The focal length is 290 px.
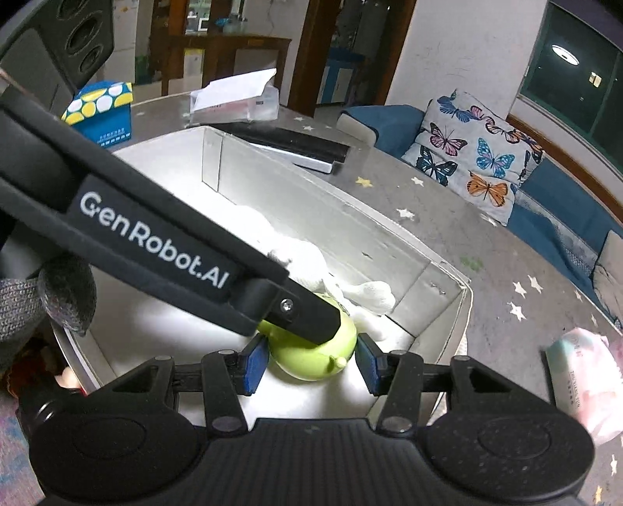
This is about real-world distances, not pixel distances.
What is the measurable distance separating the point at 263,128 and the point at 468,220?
323 millimetres

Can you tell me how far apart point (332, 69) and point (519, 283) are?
3.086 meters

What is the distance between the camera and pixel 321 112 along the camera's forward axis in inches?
108.54

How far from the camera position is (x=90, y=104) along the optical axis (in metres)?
0.263

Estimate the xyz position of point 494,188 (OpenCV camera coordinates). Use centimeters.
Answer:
(86.7, -38.2, 114.2)

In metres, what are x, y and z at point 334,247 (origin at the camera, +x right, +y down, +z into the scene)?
(0.018, -0.017, 0.227)

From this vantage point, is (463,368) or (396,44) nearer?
(463,368)

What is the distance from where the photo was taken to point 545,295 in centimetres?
30.2

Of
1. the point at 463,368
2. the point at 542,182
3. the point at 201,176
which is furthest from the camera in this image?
the point at 542,182

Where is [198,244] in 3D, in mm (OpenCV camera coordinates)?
(-23, -5, 56)

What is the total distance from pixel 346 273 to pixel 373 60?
3701mm

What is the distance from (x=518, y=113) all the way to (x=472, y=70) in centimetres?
53.7

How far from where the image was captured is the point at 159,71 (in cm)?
284.5

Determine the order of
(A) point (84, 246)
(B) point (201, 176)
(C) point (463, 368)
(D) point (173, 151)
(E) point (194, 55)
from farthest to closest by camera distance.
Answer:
(E) point (194, 55), (B) point (201, 176), (D) point (173, 151), (C) point (463, 368), (A) point (84, 246)

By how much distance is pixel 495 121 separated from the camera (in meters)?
1.150

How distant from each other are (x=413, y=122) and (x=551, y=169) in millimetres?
840

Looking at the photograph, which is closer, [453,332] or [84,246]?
[84,246]

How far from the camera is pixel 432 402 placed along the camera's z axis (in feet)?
0.339

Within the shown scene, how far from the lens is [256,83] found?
345 mm

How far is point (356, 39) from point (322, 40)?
4.692ft

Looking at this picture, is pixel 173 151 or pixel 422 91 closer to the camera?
pixel 173 151

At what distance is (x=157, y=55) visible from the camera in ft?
8.846

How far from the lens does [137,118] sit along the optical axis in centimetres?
42.9
